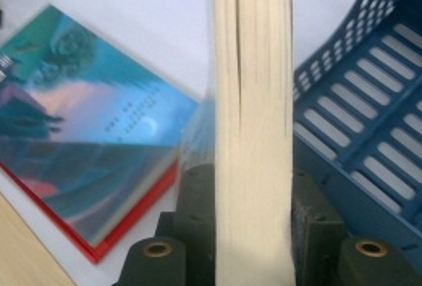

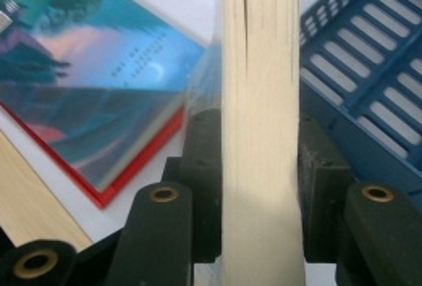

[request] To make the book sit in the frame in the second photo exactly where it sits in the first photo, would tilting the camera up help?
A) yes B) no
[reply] A
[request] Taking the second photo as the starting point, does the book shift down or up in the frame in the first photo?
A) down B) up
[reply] A
